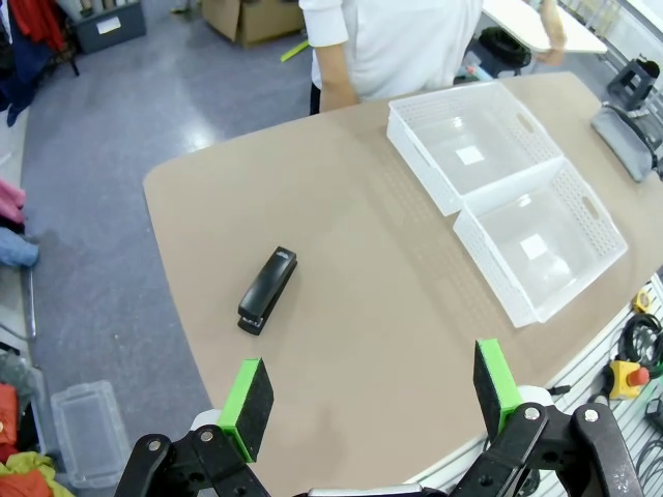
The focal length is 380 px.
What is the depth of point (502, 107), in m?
0.692
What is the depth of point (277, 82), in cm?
200.1
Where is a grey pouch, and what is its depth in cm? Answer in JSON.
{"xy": [617, 128], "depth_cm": 73.5}
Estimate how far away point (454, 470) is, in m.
0.547
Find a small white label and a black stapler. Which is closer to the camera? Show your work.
Small white label: pixel (109, 25), depth ≈ 194.5 cm
Black stapler: pixel (256, 305), depth ≈ 44.5 cm
Depths: 44.5 < 194.5
Closer: black stapler
